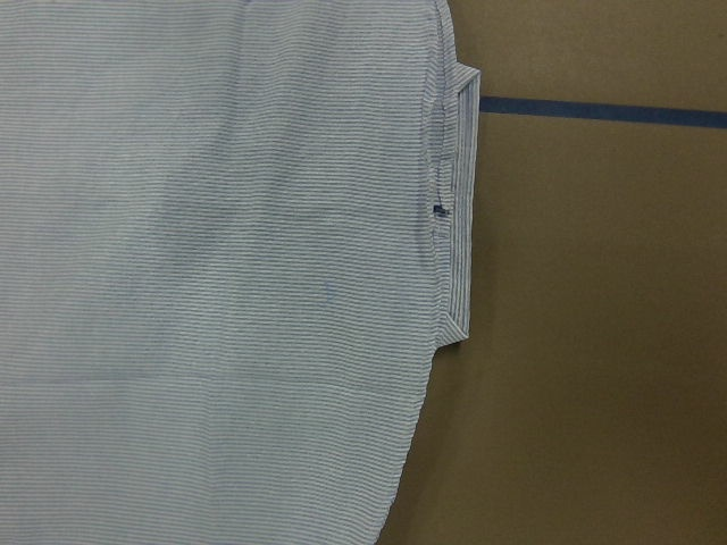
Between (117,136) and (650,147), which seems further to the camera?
(117,136)

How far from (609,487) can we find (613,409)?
0.046 meters

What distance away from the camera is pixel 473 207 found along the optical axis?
32.1cm

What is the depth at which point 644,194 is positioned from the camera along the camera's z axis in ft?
1.031

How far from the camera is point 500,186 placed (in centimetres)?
32.0

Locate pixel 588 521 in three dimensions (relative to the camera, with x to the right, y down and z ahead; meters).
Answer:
(0.132, 0.148, 0.309)

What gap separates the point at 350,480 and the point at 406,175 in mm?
188

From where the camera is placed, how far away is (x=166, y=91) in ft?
1.102

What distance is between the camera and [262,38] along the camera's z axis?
1.073 ft

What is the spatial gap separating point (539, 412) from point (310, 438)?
138 millimetres

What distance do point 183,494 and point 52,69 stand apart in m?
0.285

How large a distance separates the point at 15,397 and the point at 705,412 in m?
0.421

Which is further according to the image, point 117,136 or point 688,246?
point 117,136

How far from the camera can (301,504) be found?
319mm

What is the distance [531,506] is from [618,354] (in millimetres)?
104

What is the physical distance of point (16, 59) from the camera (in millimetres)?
345

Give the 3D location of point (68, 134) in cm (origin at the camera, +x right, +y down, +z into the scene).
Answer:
(-19.2, -8.8, 33.9)

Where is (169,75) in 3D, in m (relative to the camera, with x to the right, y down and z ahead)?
(-0.125, -0.126, 0.337)

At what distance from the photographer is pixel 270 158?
321 mm

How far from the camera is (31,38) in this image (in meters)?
0.344
